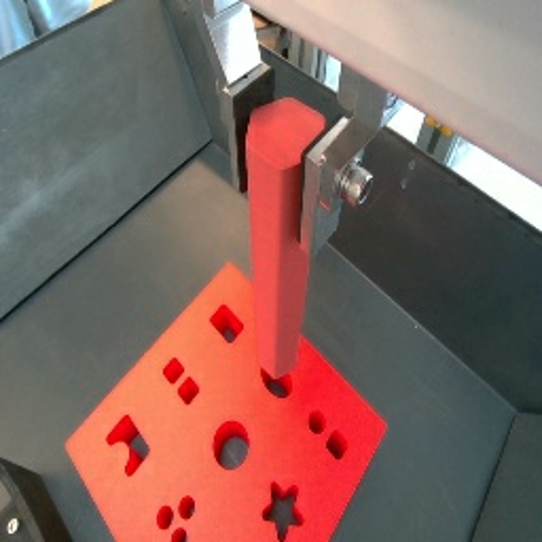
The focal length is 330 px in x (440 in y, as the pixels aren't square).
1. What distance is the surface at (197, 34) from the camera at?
18.5 inches.
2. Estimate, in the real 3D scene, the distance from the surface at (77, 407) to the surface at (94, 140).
11.1 inches.
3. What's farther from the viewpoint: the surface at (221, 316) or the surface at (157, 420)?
The surface at (221, 316).
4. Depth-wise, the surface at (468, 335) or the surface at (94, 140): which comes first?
The surface at (468, 335).
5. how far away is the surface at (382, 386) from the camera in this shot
15.7 inches.
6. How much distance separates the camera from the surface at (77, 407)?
15.1 inches.
